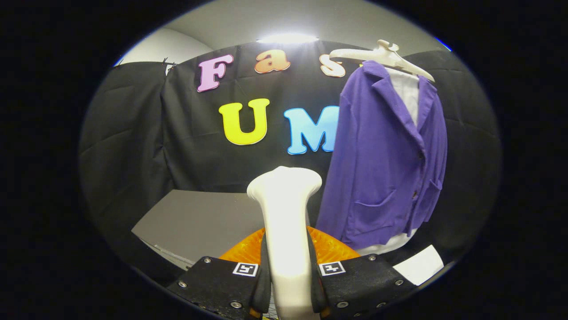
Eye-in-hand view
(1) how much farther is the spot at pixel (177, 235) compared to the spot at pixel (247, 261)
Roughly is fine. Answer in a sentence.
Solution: The additional distance from the camera to the spot at pixel (177, 235), beyond the spot at pixel (247, 261), is 172 millimeters.
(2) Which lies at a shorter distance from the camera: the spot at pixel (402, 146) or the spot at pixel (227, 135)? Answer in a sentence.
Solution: The nearer to the camera, of the spot at pixel (402, 146) and the spot at pixel (227, 135), is the spot at pixel (402, 146).
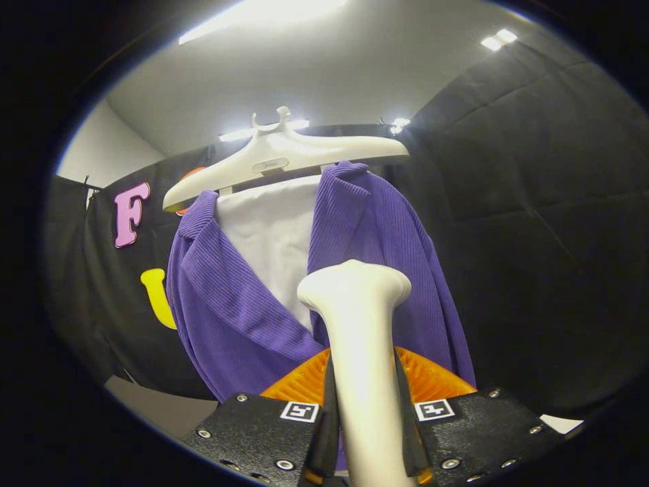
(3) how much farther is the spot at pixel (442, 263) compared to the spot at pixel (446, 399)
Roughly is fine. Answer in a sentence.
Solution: The additional distance from the camera to the spot at pixel (442, 263), beyond the spot at pixel (446, 399), is 744 millimeters.
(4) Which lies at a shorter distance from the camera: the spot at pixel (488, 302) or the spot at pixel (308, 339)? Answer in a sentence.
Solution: The nearer to the camera, of the spot at pixel (488, 302) and the spot at pixel (308, 339), is the spot at pixel (308, 339).
